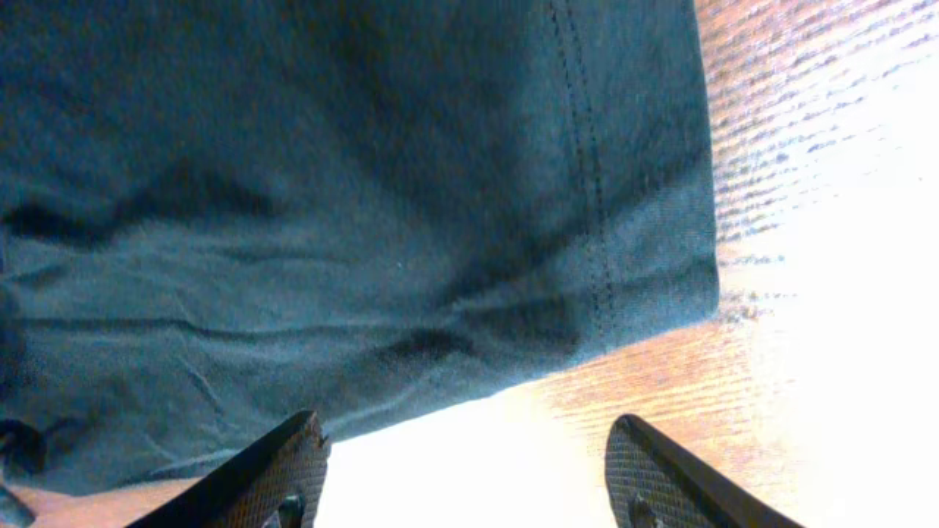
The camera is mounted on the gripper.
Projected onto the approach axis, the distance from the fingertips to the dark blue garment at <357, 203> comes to 0.046 m.
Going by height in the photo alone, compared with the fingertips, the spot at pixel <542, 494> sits lower.
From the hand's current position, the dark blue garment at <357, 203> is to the left.
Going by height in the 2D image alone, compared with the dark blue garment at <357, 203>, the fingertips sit lower.
